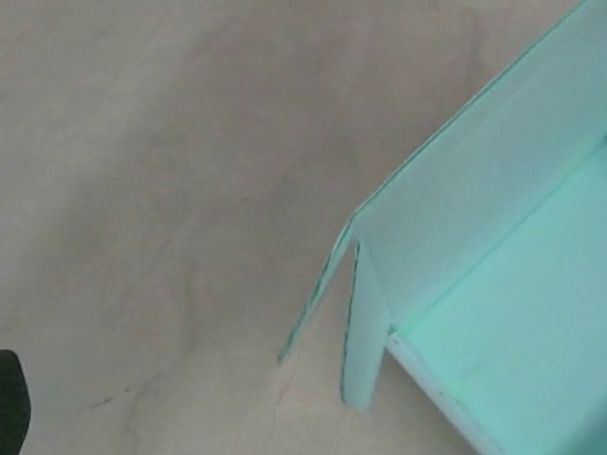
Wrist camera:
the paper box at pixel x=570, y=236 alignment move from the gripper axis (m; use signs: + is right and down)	[0.11, 0.10]
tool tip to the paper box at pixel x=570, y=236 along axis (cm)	19
